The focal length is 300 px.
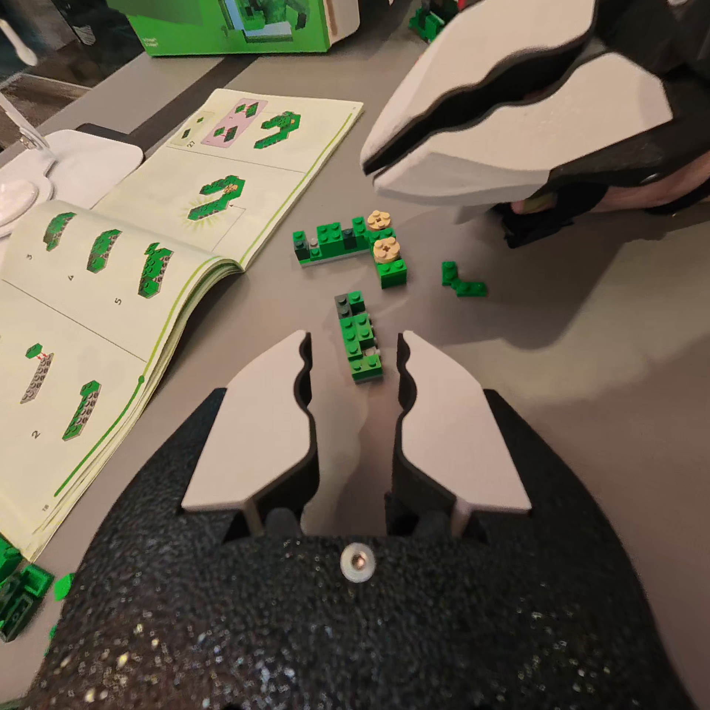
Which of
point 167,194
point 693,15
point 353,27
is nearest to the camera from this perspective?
point 693,15

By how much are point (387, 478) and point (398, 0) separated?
53.3 centimetres

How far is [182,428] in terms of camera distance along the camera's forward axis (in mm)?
79

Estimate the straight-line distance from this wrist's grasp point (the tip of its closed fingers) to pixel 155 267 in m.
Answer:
0.141

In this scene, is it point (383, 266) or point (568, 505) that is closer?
point (568, 505)

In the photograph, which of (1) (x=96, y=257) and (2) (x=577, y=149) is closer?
(2) (x=577, y=149)

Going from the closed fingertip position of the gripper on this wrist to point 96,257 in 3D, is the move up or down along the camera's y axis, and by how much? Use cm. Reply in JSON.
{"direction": "up", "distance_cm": 5.6}

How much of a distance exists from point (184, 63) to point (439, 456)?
0.545 meters

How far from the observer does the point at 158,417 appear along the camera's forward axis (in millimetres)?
172

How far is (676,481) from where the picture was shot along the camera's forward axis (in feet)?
0.410

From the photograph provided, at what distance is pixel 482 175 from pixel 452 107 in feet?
0.092

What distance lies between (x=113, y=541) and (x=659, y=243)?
0.886 feet

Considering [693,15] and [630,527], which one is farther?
[630,527]

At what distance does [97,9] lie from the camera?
1.890 meters

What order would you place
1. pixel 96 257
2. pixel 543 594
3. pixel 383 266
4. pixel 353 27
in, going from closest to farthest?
1. pixel 543 594
2. pixel 383 266
3. pixel 96 257
4. pixel 353 27

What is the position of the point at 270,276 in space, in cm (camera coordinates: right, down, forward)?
(-5.8, -5.4, 20.5)

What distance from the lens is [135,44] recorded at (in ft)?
6.824

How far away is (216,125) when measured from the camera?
294mm

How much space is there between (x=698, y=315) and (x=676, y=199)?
65 mm

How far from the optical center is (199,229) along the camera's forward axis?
0.231m

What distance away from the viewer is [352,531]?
0.135 meters

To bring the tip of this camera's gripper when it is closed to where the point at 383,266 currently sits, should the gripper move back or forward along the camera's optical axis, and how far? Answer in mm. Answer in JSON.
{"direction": "forward", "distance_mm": 32}

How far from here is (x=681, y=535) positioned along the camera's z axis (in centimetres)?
11.7

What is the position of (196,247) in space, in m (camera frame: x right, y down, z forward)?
(-0.118, -0.080, 0.222)

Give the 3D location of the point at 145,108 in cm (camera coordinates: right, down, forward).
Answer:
(-23.6, -27.8, 33.6)

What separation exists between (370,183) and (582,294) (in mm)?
164

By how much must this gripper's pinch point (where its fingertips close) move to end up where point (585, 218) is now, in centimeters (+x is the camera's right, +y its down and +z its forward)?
(14.5, -7.7, 4.4)
